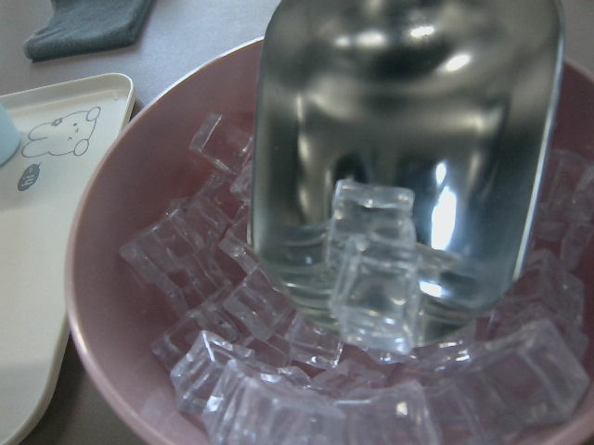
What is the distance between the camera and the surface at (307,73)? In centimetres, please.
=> 16.7
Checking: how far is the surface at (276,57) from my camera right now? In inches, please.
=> 6.4
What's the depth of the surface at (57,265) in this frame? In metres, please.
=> 0.281
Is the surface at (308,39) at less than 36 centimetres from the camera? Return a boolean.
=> true
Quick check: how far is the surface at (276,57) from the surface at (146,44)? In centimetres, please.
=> 33.0
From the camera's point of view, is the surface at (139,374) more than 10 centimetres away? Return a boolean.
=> true
